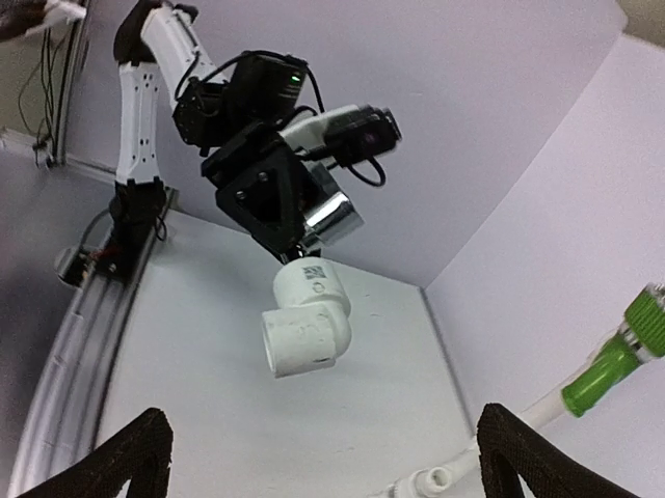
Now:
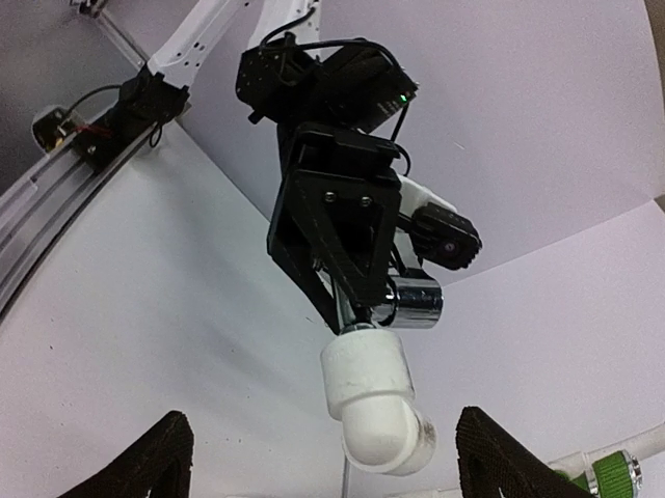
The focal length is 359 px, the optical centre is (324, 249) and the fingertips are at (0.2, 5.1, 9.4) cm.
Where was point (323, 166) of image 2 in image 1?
[230, 177]
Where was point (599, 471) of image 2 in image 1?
[631, 318]
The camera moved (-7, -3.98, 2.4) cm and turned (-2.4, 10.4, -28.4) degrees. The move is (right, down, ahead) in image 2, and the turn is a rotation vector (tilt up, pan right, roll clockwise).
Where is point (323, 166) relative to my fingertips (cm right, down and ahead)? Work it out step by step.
In image 1: (230, 177)
Lens distortion: small
Corrected for the turn = (230, 177) rotated by (2.4, -10.4, 28.4) degrees = (211, 102)
Disparity in x = 211 - 323 = -112 px
Pixels from centre = 211 - 324 = -113 px
Depth = (focal length * move right - pixels from centre * move ahead) / disparity = (359 * (-7) - (-113) * 2.4) / (-112) = (-2513 - (-271.2)) / (-112) = -2241.8 / (-112) = 20.0 cm
Right of the camera = (x - centre x) * depth / focal length = (323 - 324) * 20.0 / 359 = -0.1 cm
Down from the camera = (y - centre y) * depth / focal length = (166 - 249) * 20.0 / 359 = -4.6 cm
Offset = (right, down, depth) - fingertips = (-0.1, -4.6, 20.0) - (0.2, 5.1, 9.4) = (-0.3, -9.7, 10.6) cm
Would closing now pinch that exact spot? no
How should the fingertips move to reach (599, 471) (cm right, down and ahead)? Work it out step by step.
In image 1: (631, 318)
Lens distortion: too large to triangulate
Estimated depth: about 15.1 cm
Right of the camera: about 17.6 cm
Down from the camera: about 14.2 cm
Offset = (right, down, depth) - fingertips = (17.6, 14.2, 15.1) - (0.2, 5.1, 9.4) = (17.4, 9.1, 5.7) cm
Would closing now pinch that exact spot? no
